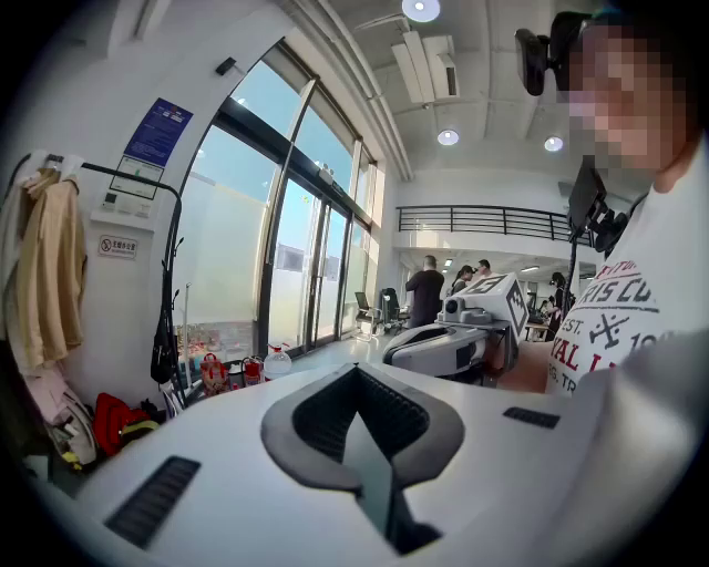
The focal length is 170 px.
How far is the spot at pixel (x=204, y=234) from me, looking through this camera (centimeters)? 112.6 centimeters
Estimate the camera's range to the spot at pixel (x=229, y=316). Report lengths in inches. 55.7 inches
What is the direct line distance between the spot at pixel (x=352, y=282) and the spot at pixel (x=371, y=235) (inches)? 51.5 inches
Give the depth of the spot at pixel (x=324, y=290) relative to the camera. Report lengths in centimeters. 266.0 centimeters
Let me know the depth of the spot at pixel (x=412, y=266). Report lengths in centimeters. 558.4 centimeters
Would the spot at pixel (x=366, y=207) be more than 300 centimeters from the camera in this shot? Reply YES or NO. YES
